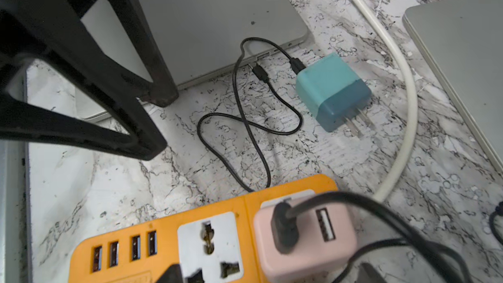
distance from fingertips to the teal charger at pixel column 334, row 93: 5.7in
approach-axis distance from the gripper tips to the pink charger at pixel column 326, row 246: 0.7in
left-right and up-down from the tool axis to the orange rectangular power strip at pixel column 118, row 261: 3.4in to the left, 1.8in down
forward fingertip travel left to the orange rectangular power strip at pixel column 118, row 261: 1.7in
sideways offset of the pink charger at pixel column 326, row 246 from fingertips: 0.8in to the right
